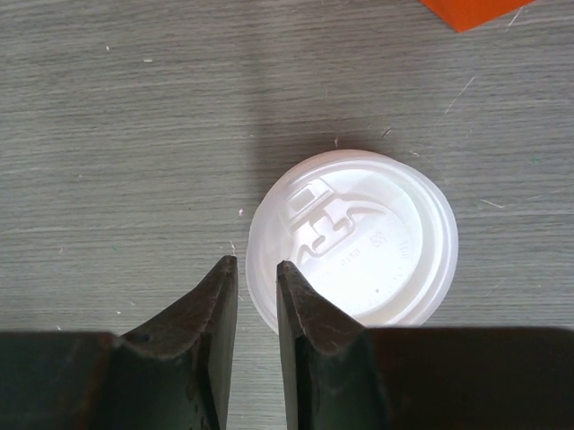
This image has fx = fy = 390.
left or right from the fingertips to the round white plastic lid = Right
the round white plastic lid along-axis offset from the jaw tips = 3cm
